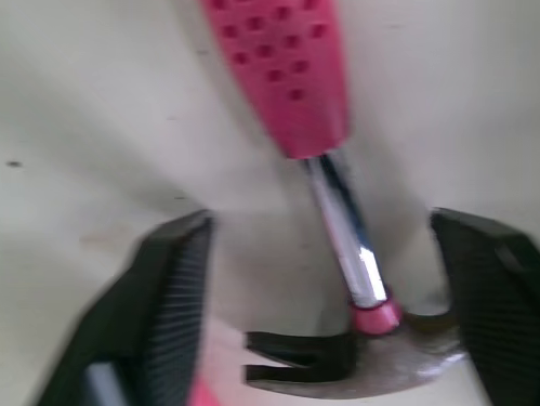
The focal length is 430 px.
Q: What is the true 3D distance from the surface at [75, 238] to the surface at [464, 79] (cm)?
A: Roughly 10.4 centimeters
Q: For the surface at [464, 79] and the surface at [76, 227], whose distance to the camera is larger?
A: The surface at [76, 227]
Q: please estimate depth for the surface at [75, 238]
Measure in cm.
A: Roughly 11.5 centimeters
Q: Tell me how far into the scene the surface at [263, 331] sits, measured from the camera. Measure in cm.
A: Roughly 12.3 centimeters
